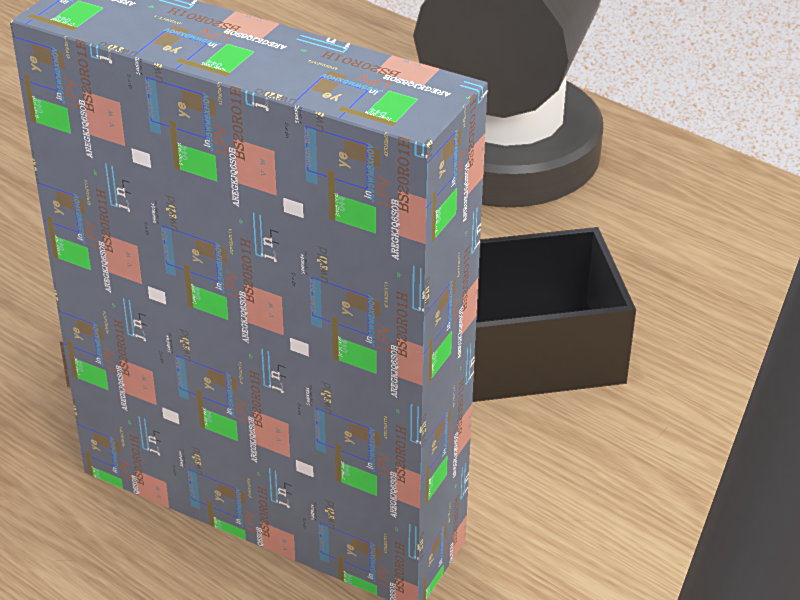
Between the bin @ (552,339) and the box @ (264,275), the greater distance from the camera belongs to the bin.
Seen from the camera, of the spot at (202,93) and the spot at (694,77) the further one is the spot at (694,77).
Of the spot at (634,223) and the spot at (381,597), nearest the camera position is the spot at (381,597).
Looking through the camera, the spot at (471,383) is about 799 mm away.
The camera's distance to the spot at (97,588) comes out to 847 mm.
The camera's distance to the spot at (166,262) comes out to 772 mm.
